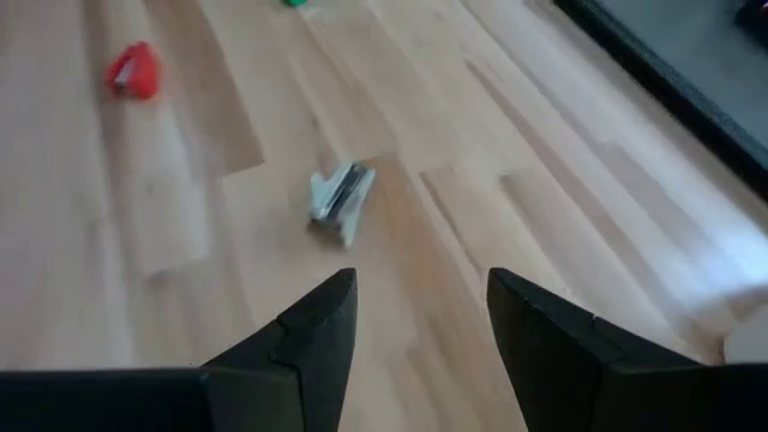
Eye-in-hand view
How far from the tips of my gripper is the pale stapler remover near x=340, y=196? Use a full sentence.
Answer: The Euclidean distance from the gripper fingertips to the pale stapler remover near x=340, y=196 is 11.7 cm.
